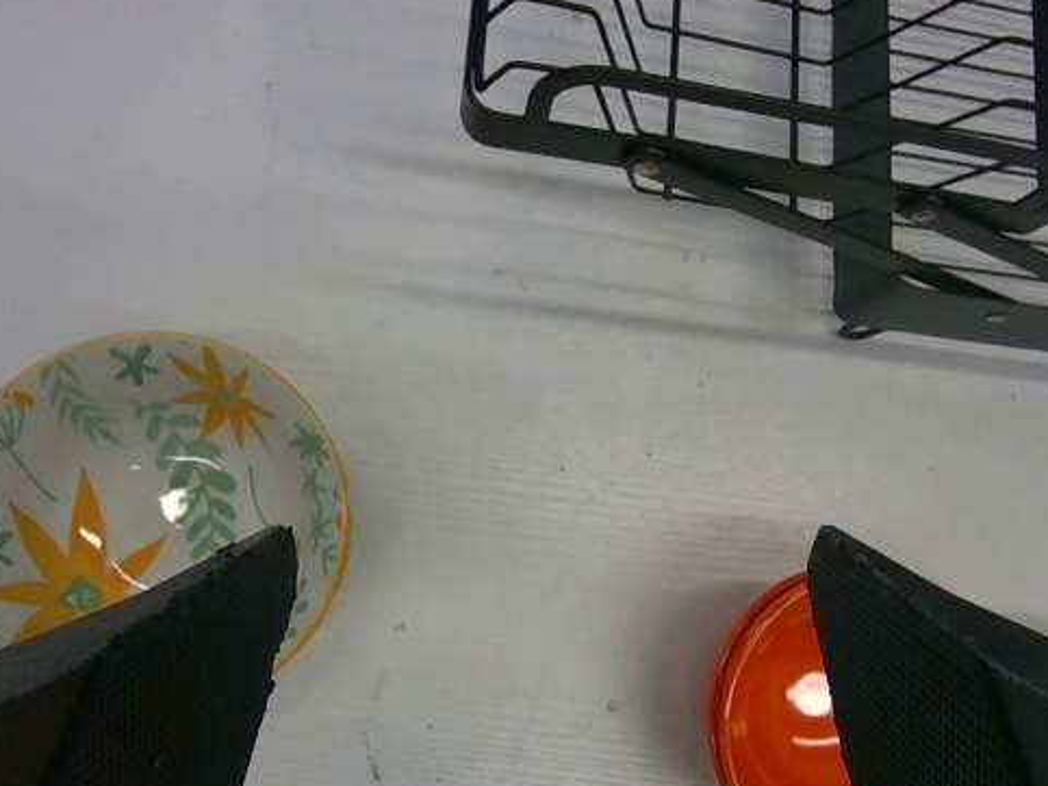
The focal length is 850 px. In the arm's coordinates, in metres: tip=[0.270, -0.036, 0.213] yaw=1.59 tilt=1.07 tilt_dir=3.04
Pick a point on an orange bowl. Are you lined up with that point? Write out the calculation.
Orange bowl: pixel (775, 745)
Spot straight below the gripper: (459, 608)
Error right in the picture ≈ 0.119 m
Error up in the picture ≈ -0.052 m
Picture right, in the arm's axes = (cos(yaw), sin(yaw)) = (cos(1.59), sin(1.59)) = (-0.019, 1.000)
Picture up, in the arm's axes = (-sin(yaw), cos(yaw)) = (-1.000, -0.019)
Move = error right * picture right + error up * picture up = 0.119 * (-0.019, 1.000) + (-0.052) * (-1.000, -0.019) = (0.050, 0.120) m
Target = tip + move = (0.270, -0.036) + (0.050, 0.120) = (0.320, 0.084) m
Distance to move = sqrt(0.050^2 + 0.120^2) = 0.130 m
Lined up (within 0.02 m)? 0.130 >= 0.02, so no
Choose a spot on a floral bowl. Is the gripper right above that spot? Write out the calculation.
Floral bowl: pixel (144, 448)
Spot straight below the gripper: (459, 608)
Error right in the picture ≈ -0.116 m
Error up in the picture ≈ 0.054 m
Picture right, in the arm's axes = (cos(yaw), sin(yaw)) = (cos(1.59), sin(1.59)) = (-0.019, 1.000)
Picture up, in the arm's axes = (-sin(yaw), cos(yaw)) = (-1.000, -0.019)
Move = error right * picture right + error up * picture up = -0.116 * (-0.019, 1.000) + 0.054 * (-1.000, -0.019) = (-0.052, -0.117) m
Target = tip + move = (0.270, -0.036) + (-0.052, -0.117) = (0.218, -0.153) m
Distance to move = sqrt((-0.052)^2 + (-0.117)^2) = 0.128 m
Lined up (within 0.02 m)? 0.128 >= 0.02, so no
